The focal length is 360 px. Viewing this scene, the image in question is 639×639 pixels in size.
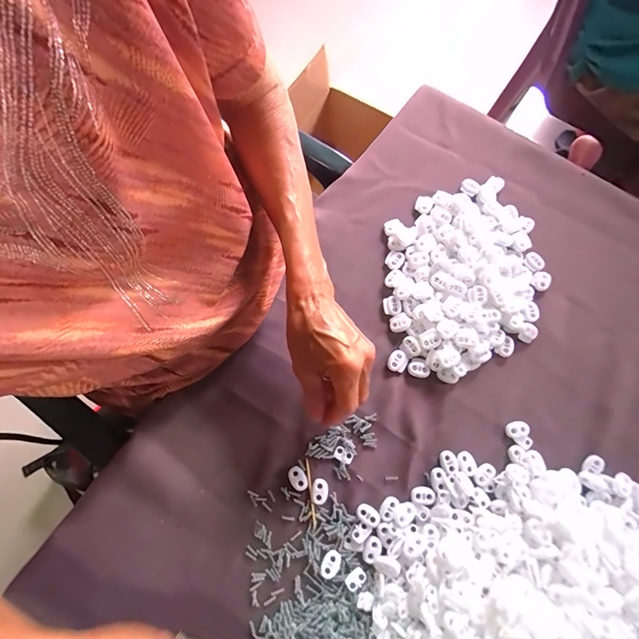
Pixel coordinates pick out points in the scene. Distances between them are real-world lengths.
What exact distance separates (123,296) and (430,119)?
0.42 meters

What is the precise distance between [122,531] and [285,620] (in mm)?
173

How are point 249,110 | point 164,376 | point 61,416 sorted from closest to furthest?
point 249,110
point 164,376
point 61,416

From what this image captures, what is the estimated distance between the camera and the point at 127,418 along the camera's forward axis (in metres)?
0.43

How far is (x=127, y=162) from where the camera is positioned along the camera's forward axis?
0.20 m

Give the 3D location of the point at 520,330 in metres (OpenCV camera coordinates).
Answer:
(0.210, 0.012, 0.371)

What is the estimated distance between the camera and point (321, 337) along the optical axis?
29.0 centimetres

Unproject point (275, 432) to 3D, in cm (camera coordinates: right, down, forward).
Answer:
(-4.4, 11.4, 35.8)

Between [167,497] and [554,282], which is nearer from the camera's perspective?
[167,497]

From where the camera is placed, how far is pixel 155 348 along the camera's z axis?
0.28m

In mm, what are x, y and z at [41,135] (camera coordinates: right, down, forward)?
(-125, -83, 160)

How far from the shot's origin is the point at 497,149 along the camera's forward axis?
1.440ft

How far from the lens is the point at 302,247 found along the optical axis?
0.32 meters

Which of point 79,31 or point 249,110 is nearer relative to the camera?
point 79,31

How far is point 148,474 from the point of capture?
35.2 centimetres

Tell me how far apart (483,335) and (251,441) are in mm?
259

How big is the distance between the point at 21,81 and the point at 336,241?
301 millimetres

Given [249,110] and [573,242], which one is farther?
[573,242]

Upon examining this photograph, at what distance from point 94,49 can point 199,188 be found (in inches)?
3.70

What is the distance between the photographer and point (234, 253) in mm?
320

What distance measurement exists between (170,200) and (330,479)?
11.07 inches

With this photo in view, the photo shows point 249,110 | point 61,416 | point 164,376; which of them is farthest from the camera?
point 61,416

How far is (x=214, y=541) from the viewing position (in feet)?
1.10
